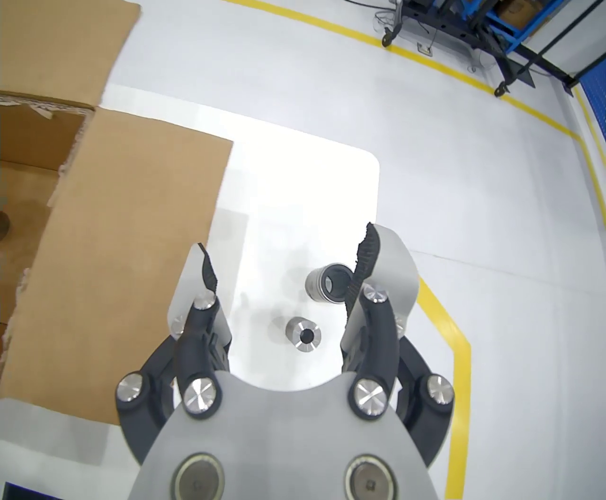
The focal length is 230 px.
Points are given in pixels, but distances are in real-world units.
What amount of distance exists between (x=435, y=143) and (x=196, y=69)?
1.406m

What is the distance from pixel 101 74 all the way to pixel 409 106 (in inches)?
63.64

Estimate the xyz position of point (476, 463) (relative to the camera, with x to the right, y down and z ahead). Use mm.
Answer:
(823, 997, 874)

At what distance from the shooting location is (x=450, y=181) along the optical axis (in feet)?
4.089

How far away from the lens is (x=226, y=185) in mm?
359

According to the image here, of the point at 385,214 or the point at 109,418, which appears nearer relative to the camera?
the point at 109,418

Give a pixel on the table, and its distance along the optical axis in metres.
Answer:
(284, 189), 0.375 metres

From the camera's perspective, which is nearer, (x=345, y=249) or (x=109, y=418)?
(x=109, y=418)

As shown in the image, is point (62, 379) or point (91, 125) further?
point (91, 125)

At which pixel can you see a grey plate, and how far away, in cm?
(284, 436), 4.9 cm

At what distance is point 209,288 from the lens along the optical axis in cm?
9.6

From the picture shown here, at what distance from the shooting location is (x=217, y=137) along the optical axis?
198 mm

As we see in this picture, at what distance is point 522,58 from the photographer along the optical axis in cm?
168.7

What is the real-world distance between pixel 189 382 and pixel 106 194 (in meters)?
0.175

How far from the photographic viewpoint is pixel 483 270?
3.720 feet

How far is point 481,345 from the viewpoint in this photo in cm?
102.1

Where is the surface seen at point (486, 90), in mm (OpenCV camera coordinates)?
(1461, -1143, 1557)

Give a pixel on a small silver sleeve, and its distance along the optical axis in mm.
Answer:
(303, 334), 286 mm

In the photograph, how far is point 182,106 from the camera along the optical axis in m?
0.380

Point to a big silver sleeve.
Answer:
(327,283)

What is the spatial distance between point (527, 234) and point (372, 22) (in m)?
1.809
